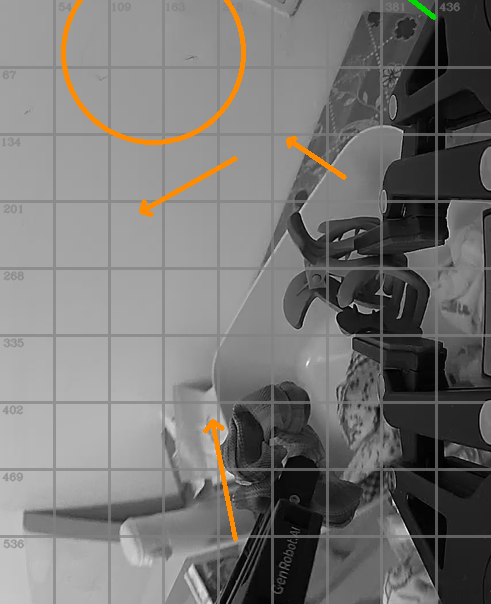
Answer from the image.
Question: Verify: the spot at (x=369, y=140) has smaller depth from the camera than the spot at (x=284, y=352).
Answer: Yep.

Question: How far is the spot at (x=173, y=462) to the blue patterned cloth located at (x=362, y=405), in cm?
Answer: 35.6 centimeters.

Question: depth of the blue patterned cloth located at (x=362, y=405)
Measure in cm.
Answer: 32.9 centimeters.

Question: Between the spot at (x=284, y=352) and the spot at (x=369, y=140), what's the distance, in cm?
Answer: 23.3 centimeters.

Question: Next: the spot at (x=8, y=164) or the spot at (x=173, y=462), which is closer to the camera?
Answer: The spot at (x=8, y=164).

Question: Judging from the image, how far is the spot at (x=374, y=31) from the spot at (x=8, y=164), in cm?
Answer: 41.8 centimeters.

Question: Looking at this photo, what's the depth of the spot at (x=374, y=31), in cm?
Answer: 40.8 centimeters.

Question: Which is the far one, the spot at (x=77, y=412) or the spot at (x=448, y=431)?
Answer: The spot at (x=77, y=412).

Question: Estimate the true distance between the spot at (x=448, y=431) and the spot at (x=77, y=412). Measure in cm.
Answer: 54.4 centimeters.

